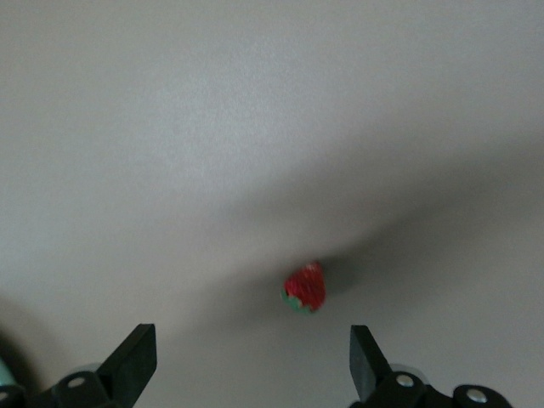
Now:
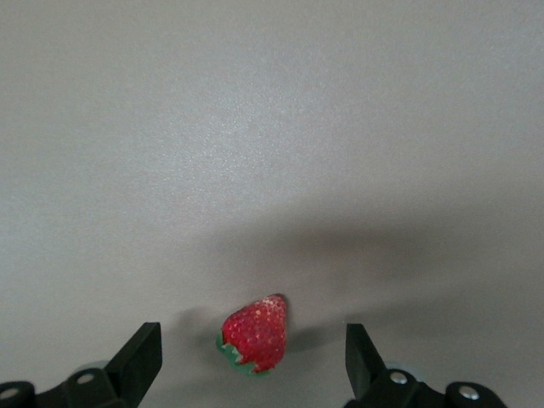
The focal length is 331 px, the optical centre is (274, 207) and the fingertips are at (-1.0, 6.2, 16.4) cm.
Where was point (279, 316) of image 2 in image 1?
[319, 276]
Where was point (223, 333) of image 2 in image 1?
[286, 290]
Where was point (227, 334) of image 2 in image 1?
[288, 291]
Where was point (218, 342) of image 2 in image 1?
[283, 296]
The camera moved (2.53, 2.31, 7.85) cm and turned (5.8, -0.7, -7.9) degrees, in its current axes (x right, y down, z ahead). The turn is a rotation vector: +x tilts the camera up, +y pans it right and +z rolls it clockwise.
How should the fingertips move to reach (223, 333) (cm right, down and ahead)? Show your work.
Match in image 1: (286, 290)
Lens distortion: small
Without the rotation = (286, 290) rotated by (-5.8, 0.7, 7.9) degrees = (276, 328)
Shift in x = 276 - 223 = 53 px
Pixels from centre = 276 - 274 = 2 px
Depth = (focal length · move right - pixels from centre · move ahead) / shift = (331 · 2.53 - 2 · 7.85) / 53 = (837.43 - 15.7) / 53 = 821.73 / 53 = 15.5 cm
Right of the camera = (x - centre x) · depth / focal length = (223 - 274) · 15.5 / 331 = -2.4 cm
Down from the camera = (y - centre y) · depth / focal length = (333 - 207) · 15.5 / 331 = 5.9 cm
From the fingertips = (right, down, depth) - fingertips = (-2.4, 5.9, 15.5) - (-1.0, 6.2, 16.4) = (-1.4, -0.3, -0.9) cm
Would the fingertips close on that exact spot? yes
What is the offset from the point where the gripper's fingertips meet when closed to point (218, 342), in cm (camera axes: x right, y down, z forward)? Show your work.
Match in image 1: (283, 296)
Lens distortion: small
Without the rotation = (283, 296) rotated by (-5.8, 0.7, 7.9) degrees = (272, 334)
Shift in x = 272 - 218 = 54 px
Pixels from centre = 272 - 274 = -2 px
Depth = (focal length · move right - pixels from centre · move ahead) / shift = (331 · 2.53 - (-2) · 7.85) / 54 = (837.43 - (-15.7)) / 54 = 853.13 / 54 = 15.8 cm
Right of the camera = (x - centre x) · depth / focal length = (218 - 274) · 15.8 / 331 = -2.7 cm
Down from the camera = (y - centre y) · depth / focal length = (342 - 207) · 15.8 / 331 = 6.4 cm
From the fingertips = (right, down, depth) - fingertips = (-2.7, 6.4, 15.8) - (-1.0, 6.2, 16.4) = (-1.7, 0.2, -0.6) cm
Would the fingertips close on that exact spot? yes
